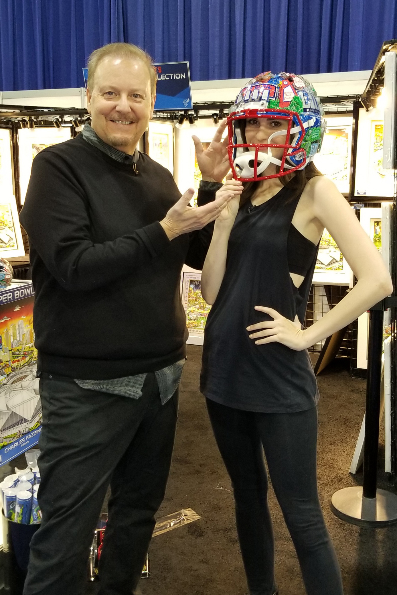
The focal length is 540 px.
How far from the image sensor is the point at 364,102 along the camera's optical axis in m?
3.68

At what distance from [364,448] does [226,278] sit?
1.51 m

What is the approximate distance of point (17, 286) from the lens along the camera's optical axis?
2.08m

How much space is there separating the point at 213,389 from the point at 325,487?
4.99ft

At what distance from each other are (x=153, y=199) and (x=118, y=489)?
88cm

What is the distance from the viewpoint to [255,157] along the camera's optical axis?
1426mm

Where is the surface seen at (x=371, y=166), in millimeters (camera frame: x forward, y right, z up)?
(3943, 1263, 952)

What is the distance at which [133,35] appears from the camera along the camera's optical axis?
234 inches

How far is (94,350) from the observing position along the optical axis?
1.43 meters

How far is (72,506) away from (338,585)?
2.42 feet

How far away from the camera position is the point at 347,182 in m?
4.39

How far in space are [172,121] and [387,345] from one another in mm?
3028

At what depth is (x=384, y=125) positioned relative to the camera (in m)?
2.26

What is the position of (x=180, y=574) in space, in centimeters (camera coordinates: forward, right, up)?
(206, -7, -105)

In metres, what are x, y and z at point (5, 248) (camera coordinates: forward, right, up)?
(5.05, -1.81, 0.46)

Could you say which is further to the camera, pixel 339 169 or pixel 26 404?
pixel 339 169

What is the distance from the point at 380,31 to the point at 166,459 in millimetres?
4827

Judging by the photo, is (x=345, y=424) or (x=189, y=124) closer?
(x=345, y=424)

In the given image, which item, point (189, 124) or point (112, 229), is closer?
point (112, 229)

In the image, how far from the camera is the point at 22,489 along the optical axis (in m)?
1.86

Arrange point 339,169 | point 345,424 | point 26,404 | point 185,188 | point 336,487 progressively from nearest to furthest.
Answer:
1. point 26,404
2. point 336,487
3. point 345,424
4. point 339,169
5. point 185,188

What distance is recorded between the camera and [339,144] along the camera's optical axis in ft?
14.3

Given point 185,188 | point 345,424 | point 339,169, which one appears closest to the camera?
point 345,424
